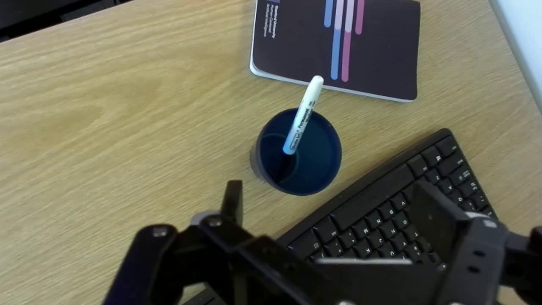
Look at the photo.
How much extra distance from the camera does the keyboard near (379, 224) have compared with the white marker near (304, 115) in centimetres?
=> 9.3
How much extra distance from the camera does the spot at (330, 195) have compared with the spot at (237, 276) in centimetres?
=> 26.2
How much extra distance from the camera does the spot at (492, 87) have compared with the spot at (53, 195) in centimetres?
=> 15.1
How much extra distance from the camera does the blue cup near (328, 160) have compared with the spot at (488, 235) in centimetres?
=> 16.7
How far does the camera sit from the spot at (422, 262) in centimetres?
=> 35.3
What distance is there between the keyboard near (379, 224) and the spot at (492, 87) in centimetres?
=> 27.5
depth from camera for the spot at (346, 106)
I need it in centimetres.
=> 37.6
